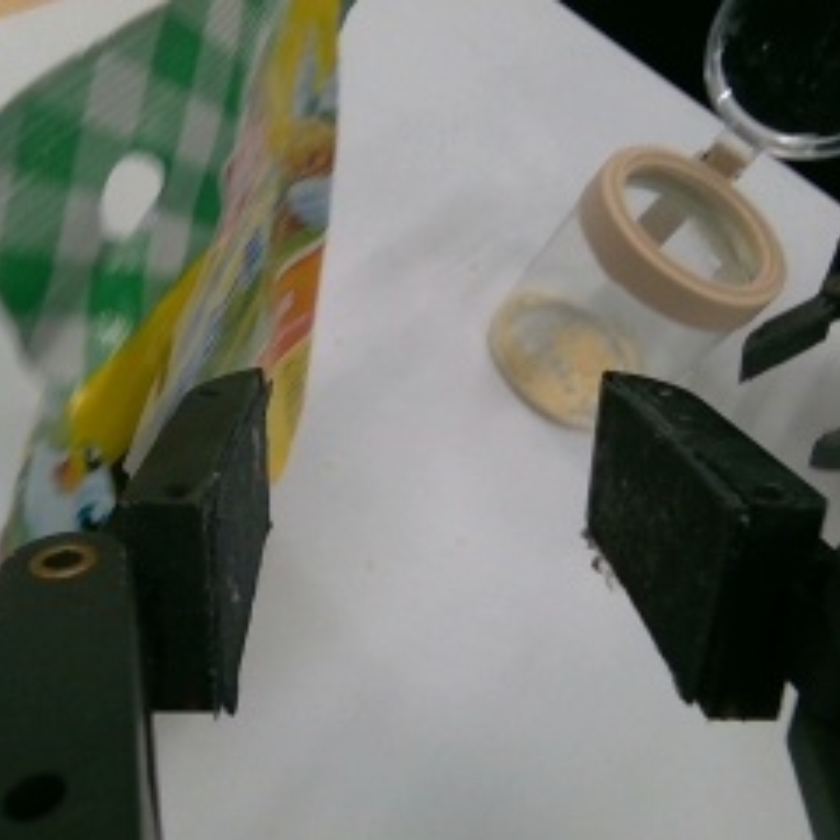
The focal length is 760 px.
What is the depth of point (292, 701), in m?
0.237
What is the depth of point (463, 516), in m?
0.293
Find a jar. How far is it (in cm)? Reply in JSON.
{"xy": [638, 285], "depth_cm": 26.7}
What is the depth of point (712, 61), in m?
0.289
